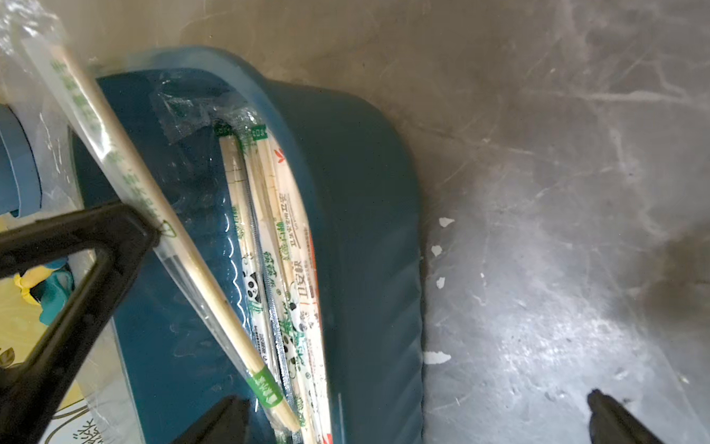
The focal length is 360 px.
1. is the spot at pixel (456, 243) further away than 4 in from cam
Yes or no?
Yes.
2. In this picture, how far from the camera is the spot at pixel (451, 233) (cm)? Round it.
14 cm.
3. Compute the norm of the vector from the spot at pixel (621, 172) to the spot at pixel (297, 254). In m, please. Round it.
0.14 m.
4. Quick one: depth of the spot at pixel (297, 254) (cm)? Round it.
18 cm.
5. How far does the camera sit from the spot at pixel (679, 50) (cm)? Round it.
8 cm.
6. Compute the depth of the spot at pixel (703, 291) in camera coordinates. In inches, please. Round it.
4 in.
